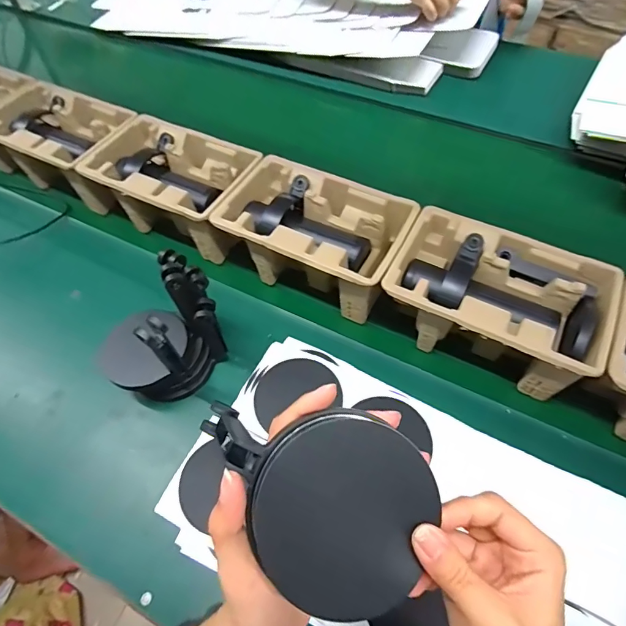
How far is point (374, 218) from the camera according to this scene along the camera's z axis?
1.724ft

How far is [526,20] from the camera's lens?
2.820ft

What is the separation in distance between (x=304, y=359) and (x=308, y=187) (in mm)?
230

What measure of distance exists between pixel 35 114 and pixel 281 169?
1.392 ft

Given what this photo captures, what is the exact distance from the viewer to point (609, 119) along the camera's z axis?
67.8cm

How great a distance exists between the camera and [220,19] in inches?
38.07

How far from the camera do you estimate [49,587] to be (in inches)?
39.47

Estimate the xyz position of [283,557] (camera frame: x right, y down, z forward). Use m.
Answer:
(-0.015, 0.125, 0.220)

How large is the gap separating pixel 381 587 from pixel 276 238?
0.376 meters

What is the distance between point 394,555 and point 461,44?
2.974ft

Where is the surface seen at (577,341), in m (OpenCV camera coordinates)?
(0.265, 0.028, 0.429)

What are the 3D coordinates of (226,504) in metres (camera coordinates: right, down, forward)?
(-0.043, 0.097, 0.216)

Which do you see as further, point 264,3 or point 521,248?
point 264,3

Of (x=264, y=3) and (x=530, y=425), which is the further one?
(x=264, y=3)

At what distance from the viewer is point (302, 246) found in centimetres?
50.0

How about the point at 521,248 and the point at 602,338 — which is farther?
the point at 521,248

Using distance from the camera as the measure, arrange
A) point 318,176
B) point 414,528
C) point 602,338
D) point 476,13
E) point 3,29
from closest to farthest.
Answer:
point 414,528, point 602,338, point 318,176, point 476,13, point 3,29

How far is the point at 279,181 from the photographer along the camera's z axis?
590mm

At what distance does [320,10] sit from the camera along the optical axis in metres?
0.942

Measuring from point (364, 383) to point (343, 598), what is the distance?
10.89 inches

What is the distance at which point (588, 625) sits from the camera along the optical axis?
356 mm

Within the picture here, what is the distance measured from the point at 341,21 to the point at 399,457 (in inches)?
37.70

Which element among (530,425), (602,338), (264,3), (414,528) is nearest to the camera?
(414,528)
